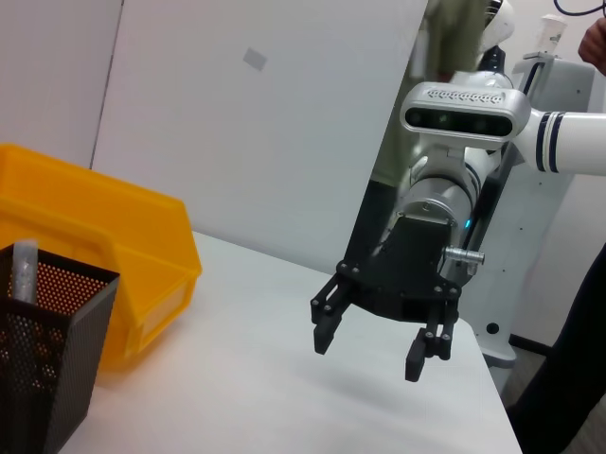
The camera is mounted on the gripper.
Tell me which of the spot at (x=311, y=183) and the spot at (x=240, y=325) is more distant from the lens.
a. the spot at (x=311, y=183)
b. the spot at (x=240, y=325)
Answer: a
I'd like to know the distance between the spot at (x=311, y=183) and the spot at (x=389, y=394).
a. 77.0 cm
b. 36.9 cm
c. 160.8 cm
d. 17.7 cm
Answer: b
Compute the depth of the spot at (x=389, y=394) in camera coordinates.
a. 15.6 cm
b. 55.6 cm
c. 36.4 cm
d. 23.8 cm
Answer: b
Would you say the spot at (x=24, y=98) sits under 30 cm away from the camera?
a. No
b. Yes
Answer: a
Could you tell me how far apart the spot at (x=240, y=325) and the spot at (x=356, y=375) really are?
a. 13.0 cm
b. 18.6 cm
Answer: a
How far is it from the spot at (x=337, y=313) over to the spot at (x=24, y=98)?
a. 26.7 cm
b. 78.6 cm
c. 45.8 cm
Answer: c
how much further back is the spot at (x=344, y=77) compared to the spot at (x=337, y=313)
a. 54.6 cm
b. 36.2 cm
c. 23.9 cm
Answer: b
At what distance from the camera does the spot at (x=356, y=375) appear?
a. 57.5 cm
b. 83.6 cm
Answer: a
